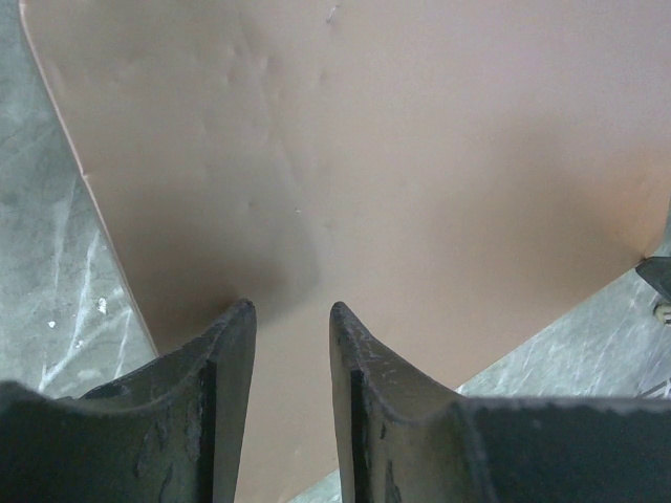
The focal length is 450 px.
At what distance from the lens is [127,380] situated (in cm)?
8.0

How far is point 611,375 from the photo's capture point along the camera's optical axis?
0.520 m

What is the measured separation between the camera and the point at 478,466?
3.2 centimetres

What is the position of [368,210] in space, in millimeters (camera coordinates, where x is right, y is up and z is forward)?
(12, 15, 166)

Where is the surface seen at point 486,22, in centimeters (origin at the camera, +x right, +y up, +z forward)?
(5.6, 8.5, 17.0)

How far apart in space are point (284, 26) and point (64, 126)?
0.217ft

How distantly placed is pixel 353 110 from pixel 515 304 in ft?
0.466

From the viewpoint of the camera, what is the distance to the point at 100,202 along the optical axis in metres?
0.118

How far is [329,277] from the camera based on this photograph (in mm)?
166

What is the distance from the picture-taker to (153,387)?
7.7cm

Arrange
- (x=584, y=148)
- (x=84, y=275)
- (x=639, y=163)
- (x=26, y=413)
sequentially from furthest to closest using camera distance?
1. (x=639, y=163)
2. (x=584, y=148)
3. (x=84, y=275)
4. (x=26, y=413)

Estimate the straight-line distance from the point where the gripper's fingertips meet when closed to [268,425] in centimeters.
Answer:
5.3

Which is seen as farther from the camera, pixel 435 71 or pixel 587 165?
pixel 587 165

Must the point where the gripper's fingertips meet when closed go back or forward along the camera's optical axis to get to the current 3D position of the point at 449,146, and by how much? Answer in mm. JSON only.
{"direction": "forward", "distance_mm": 30}

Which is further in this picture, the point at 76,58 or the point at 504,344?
the point at 504,344

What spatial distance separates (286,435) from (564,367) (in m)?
0.364

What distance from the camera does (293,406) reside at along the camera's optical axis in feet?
0.569

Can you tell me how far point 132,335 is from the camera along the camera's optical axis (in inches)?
7.74

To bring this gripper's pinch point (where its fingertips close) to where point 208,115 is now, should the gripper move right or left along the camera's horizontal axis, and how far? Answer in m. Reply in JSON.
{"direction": "left", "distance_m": 0.021}

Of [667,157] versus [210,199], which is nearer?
[210,199]

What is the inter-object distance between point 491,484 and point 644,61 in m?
0.271

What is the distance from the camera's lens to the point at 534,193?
8.56 inches

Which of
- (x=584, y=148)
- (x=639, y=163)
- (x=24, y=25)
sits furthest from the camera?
(x=639, y=163)

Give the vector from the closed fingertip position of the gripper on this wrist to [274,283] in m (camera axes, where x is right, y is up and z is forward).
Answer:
(-0.006, 0.007, 0.006)

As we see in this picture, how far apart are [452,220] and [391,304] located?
44mm

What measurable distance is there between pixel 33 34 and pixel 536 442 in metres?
0.123

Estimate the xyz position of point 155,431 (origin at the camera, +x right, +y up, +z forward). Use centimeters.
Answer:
(-2.3, -2.3, 5.7)
